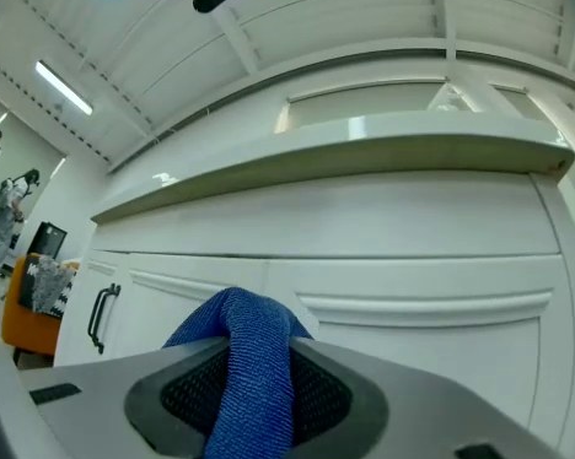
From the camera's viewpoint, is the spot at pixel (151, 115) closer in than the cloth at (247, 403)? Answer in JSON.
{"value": false}

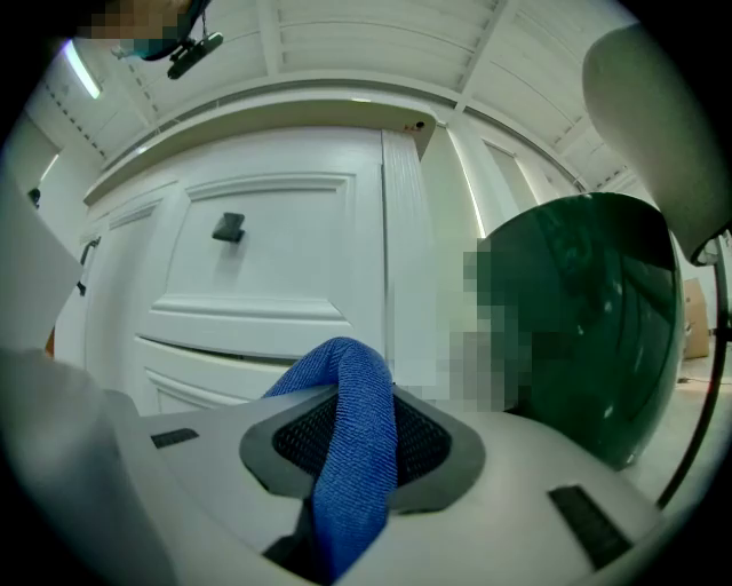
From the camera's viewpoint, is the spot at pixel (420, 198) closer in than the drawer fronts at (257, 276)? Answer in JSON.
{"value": false}

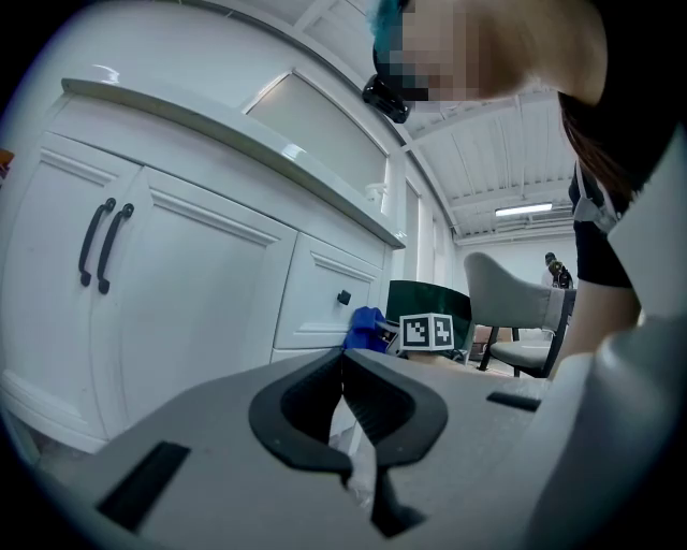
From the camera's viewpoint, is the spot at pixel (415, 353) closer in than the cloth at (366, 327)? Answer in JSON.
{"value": true}

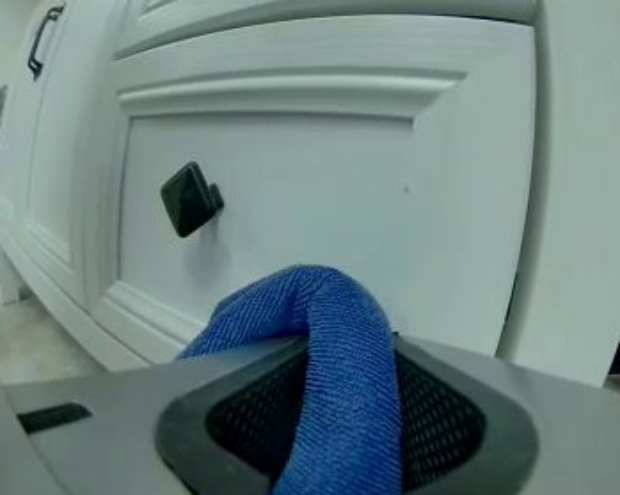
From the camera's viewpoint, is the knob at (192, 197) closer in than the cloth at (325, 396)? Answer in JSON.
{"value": false}

